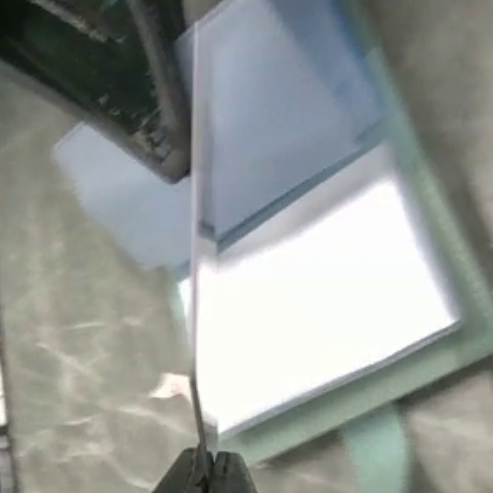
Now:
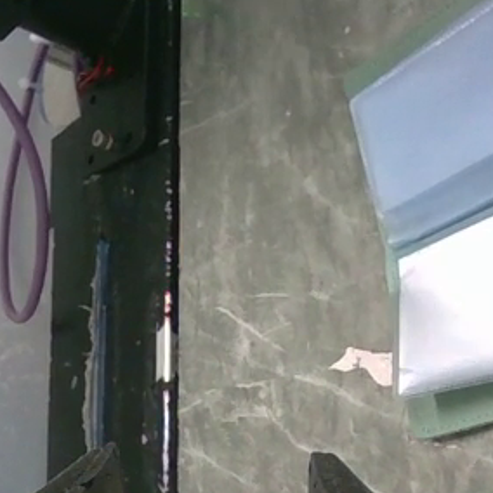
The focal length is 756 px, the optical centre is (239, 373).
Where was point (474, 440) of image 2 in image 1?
[295, 459]
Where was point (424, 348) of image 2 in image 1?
[227, 379]
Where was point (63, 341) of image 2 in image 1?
out of view
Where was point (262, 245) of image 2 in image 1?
[73, 274]
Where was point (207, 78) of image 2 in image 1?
[1, 102]
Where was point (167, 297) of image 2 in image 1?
out of view
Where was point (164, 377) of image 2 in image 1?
out of view
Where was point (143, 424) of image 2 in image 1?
out of view
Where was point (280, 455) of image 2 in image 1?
out of view
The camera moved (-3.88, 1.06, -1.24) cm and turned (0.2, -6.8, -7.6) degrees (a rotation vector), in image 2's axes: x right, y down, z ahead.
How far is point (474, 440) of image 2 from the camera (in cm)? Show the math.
In image 1: (295, 459)
Lens distortion: small
Without the rotation = (295, 459) rotated by (-0.2, 6.8, 7.6) degrees = (374, 476)
Shift in x = 374 − 474 = -100 px
Pixels from centre = 374 − 239 = 135 px
Depth = (focal length × move right − pixels from centre × move ahead) ÷ shift = (756 × (-3.88) − 135 × (-1.24)) ÷ (-100) = (-2933.28 − (-167.4)) ÷ (-100) = -2765.88 ÷ (-100) = 27.7 cm
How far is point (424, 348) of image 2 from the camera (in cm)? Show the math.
In image 1: (227, 379)
Lens distortion: small
Without the rotation = (227, 379) rotated by (-0.2, 6.8, 7.6) degrees = (316, 386)
Shift in x = 316 − 424 = -108 px
Pixels from centre = 316 − 239 = 77 px
Depth = (focal length × move right − pixels from centre × move ahead) ÷ shift = (756 × (-3.88) − 77 × (-1.24)) ÷ (-108) = (-2933.28 − (-95.48)) ÷ (-108) = -2837.8 ÷ (-108) = 26.3 cm
